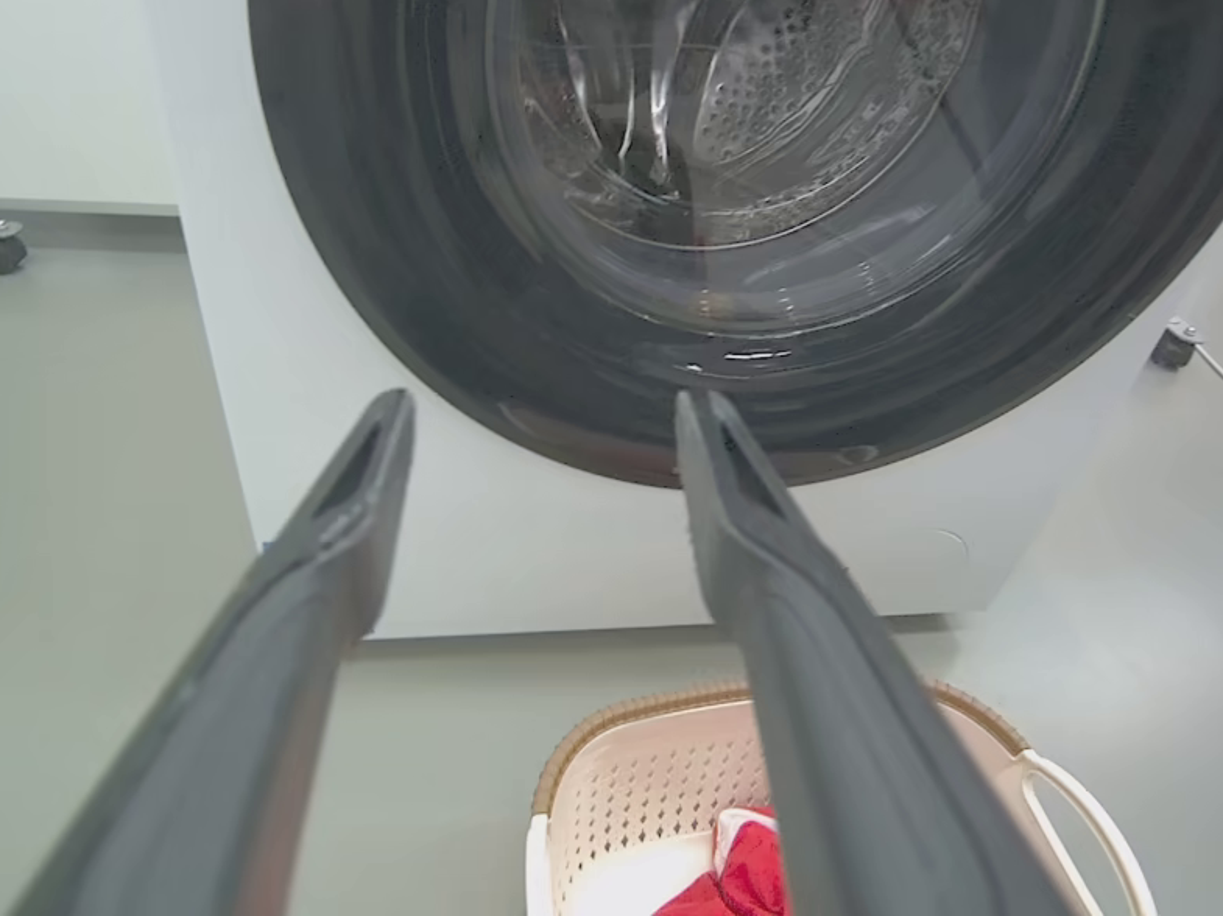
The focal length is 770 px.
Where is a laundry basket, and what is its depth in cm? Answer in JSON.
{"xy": [658, 762], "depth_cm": 48.1}
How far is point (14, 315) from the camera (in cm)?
96.8
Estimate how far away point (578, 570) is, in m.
0.590
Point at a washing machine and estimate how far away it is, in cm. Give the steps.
Pixel: (756, 95)
Endpoints: (183, 215), (1222, 215)
Size in the image = 1222 - 183 = 1039 px
True size ~ 56.0 cm
Distance from the camera = focal length * true size / size in the image = 770 * 56.0 / 1039 = 41.5 cm
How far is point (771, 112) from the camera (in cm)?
42.5
